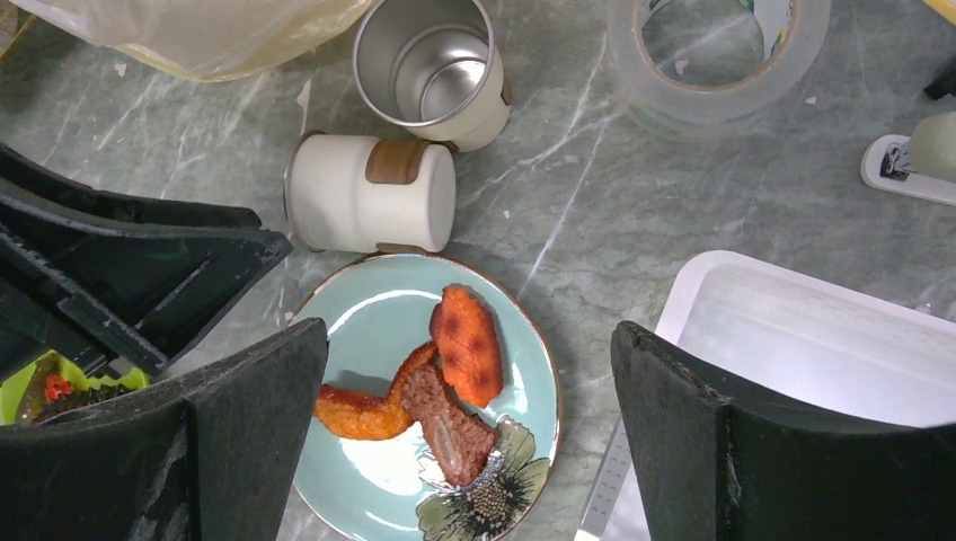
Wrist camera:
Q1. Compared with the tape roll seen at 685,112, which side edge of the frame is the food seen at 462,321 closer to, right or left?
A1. left

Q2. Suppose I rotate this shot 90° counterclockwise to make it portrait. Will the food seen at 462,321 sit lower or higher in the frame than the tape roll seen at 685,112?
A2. lower

